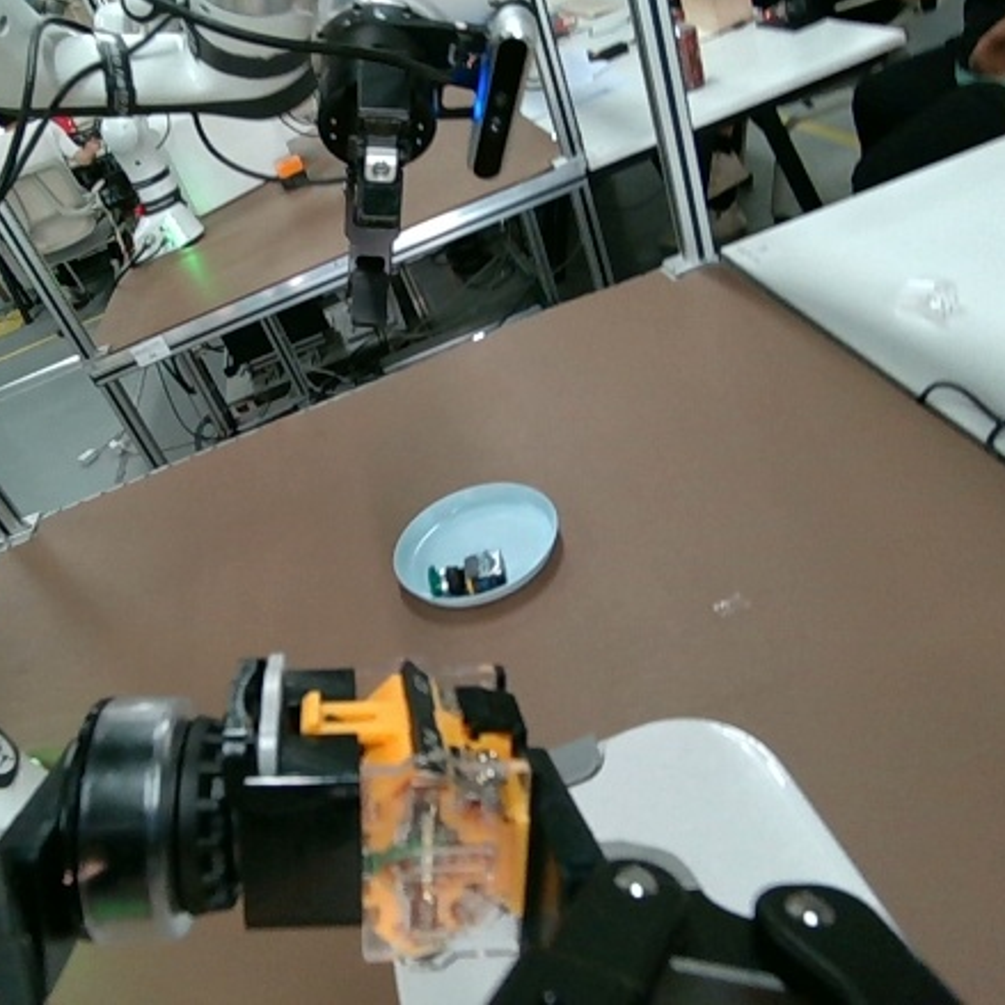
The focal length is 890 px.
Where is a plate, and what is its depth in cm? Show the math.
Position in the image: (507, 518)
Edge pixels: (397, 572), (556, 520)
Apparent span = √((556 - 397)² + (572 - 520)²) = 167 px
True span ≈ 18.0 cm
Distance from the camera = focal length · true span / apparent span = 890 · 18.0 / 167 = 95.9 cm
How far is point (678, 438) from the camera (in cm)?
100.9
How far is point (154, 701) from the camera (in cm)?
13.5
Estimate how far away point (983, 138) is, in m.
1.797
